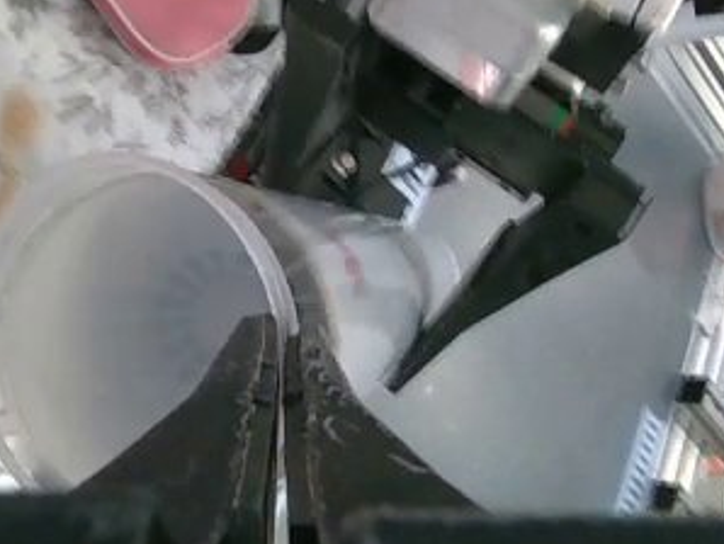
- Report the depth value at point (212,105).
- Roughly 22.3 in.
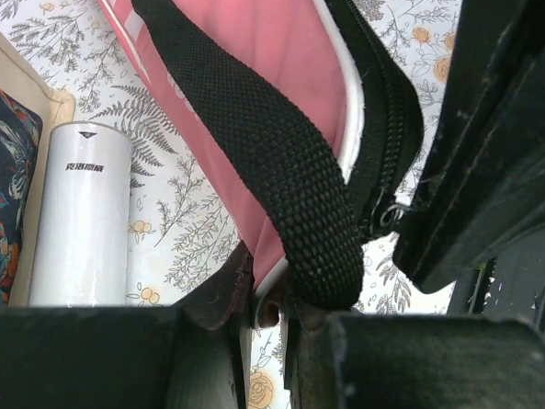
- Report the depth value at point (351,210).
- Roughly 3.1 in.
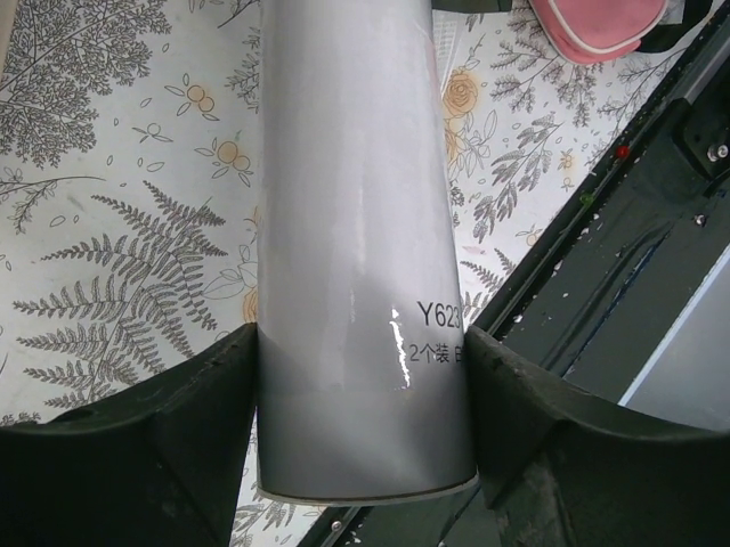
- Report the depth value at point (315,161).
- Roughly 4.8 in.
